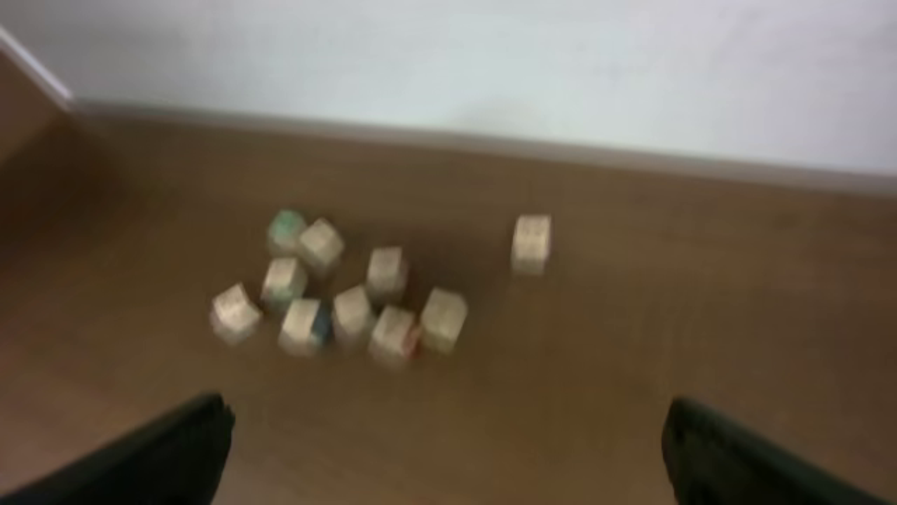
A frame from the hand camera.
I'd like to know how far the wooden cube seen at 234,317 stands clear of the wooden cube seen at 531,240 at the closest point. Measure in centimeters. 26 cm
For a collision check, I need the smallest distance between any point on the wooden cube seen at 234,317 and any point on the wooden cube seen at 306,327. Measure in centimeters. 3 cm
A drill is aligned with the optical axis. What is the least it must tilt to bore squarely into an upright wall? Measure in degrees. 53 degrees
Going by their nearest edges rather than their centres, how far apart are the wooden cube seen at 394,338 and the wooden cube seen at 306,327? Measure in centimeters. 4 cm
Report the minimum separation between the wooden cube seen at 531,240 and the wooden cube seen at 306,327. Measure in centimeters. 19 cm
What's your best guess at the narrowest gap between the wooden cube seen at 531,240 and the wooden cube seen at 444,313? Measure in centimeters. 7 cm
